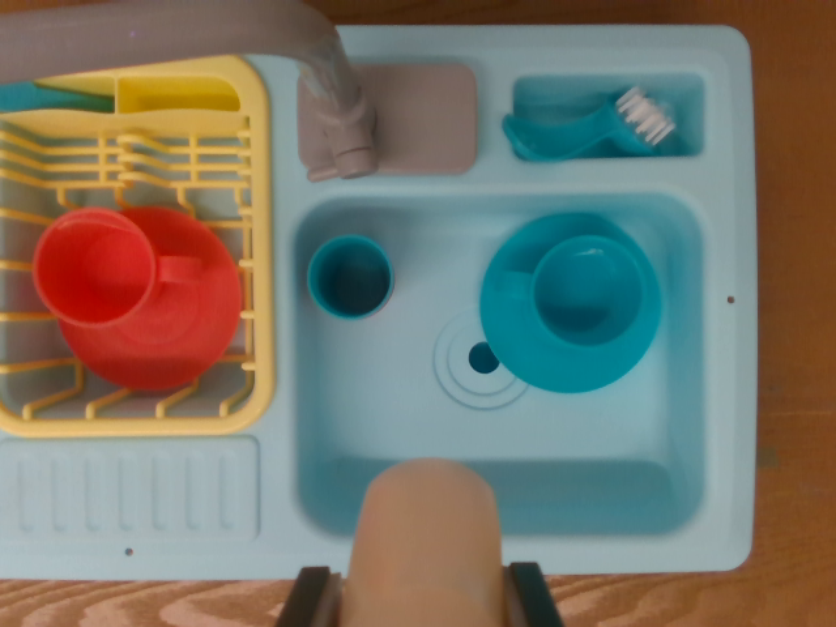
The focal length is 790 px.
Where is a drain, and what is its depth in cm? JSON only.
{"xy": [472, 375], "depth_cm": 45.4}
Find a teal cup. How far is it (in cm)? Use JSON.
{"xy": [349, 271], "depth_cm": 43.6}
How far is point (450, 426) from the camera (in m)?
0.454
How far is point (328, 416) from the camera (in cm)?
44.5
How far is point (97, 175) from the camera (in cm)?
43.2
